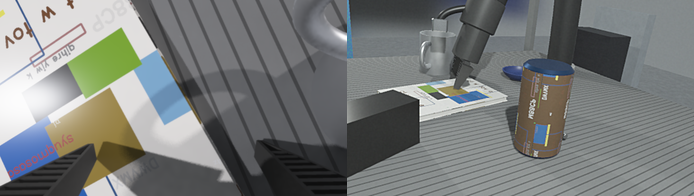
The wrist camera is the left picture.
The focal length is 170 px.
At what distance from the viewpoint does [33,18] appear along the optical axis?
106 millimetres

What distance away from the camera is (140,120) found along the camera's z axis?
0.099 meters

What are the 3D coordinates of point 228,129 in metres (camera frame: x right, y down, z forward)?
(0.032, 0.019, 0.103)

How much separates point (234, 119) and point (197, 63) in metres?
0.039

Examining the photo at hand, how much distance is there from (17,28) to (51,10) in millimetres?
26

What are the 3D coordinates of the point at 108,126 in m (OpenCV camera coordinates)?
(-0.038, 0.017, 0.101)

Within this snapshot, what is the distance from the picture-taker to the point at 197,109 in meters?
0.105

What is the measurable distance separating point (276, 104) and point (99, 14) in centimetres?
11.5

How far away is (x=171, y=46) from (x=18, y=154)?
0.384 ft

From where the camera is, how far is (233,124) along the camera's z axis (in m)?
0.103

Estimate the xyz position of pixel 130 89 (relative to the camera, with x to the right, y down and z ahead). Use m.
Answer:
(-0.025, -0.005, 0.099)

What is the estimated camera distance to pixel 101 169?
102mm

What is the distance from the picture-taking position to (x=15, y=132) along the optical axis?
0.108 m

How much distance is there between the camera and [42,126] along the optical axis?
106mm

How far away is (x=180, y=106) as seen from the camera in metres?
0.096

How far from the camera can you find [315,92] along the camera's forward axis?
9.4 cm

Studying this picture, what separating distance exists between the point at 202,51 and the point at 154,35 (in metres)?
0.032
